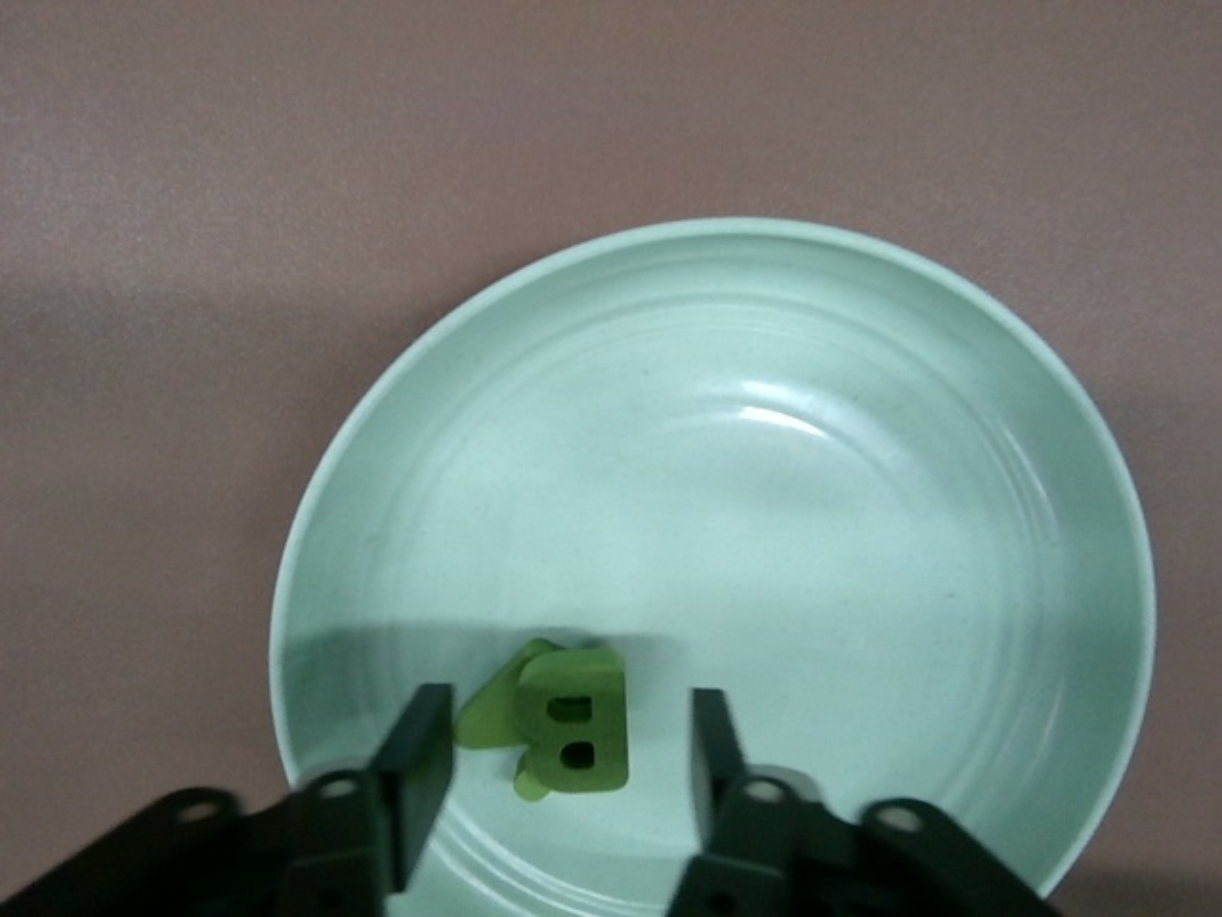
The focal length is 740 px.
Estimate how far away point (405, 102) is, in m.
0.163
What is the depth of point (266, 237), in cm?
16.7
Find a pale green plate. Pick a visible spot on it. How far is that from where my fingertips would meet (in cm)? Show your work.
Where the fingertips would meet: pixel (570, 746), depth ≈ 16.4 cm
Pale green plate: pixel (764, 478), depth ≈ 18.0 cm
Forward = object depth - fingertip depth = 18.0 - 16.4 = 1.6 cm
Right of the fingertips ≈ 4.6 cm
Down from the fingertips ≈ -5.9 cm
Total distance = √(forward² + right² + down²) = √(1.6² + 4.6² + (-5.9)²) = 7.7 cm
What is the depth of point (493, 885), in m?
0.185
